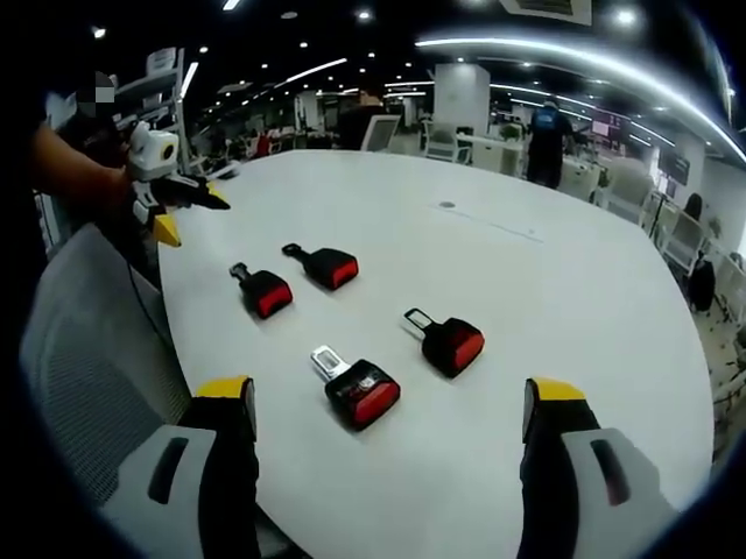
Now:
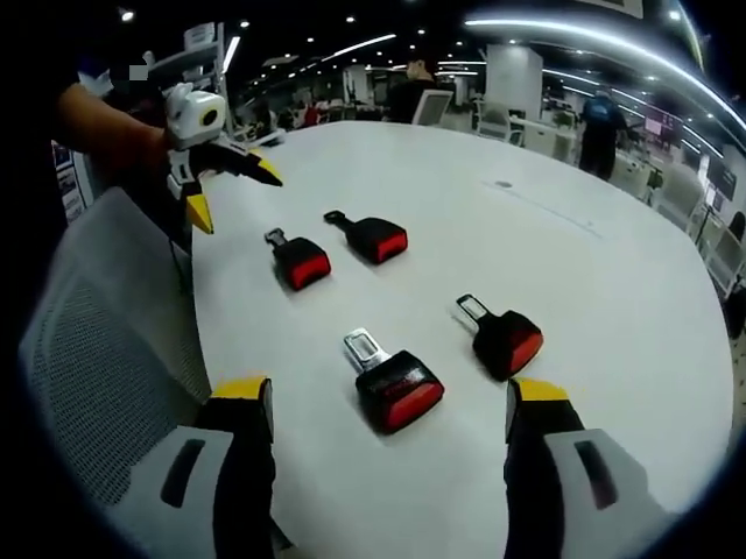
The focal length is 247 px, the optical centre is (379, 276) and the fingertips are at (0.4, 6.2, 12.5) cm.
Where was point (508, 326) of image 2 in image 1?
[450, 331]
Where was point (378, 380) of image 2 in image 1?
[343, 385]
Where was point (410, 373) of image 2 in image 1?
[369, 376]
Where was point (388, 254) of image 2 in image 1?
[342, 280]
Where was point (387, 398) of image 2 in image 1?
[352, 398]
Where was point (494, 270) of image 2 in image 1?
[439, 285]
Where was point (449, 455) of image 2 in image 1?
[413, 445]
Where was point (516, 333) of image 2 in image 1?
[458, 336]
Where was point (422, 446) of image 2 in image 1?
[388, 440]
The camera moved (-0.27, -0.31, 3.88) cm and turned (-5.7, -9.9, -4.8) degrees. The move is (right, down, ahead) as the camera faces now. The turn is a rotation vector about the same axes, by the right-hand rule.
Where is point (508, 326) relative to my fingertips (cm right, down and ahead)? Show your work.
Same point in image 1: (450, 331)
Lens distortion: too large to triangulate
Depth by eye ≈ 18.2 cm
Right of the camera ≈ 10.7 cm
Down from the camera ≈ 4.1 cm
From the fingertips = (right, down, depth) - fingertips = (10.7, 4.1, 18.2) - (0.4, 6.2, 12.5) = (10.3, -2.1, 5.7) cm
Would closing now pinch that exact spot? no
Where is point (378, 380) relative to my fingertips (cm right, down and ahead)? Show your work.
Same point in image 1: (343, 385)
Lens distortion: too large to triangulate
Depth by eye ≈ 15.8 cm
Right of the camera ≈ -0.1 cm
Down from the camera ≈ 7.1 cm
From the fingertips = (right, down, depth) - fingertips = (-0.1, 7.1, 15.8) - (0.4, 6.2, 12.5) = (-0.5, 0.9, 3.3) cm
Would closing now pinch that exact spot? no
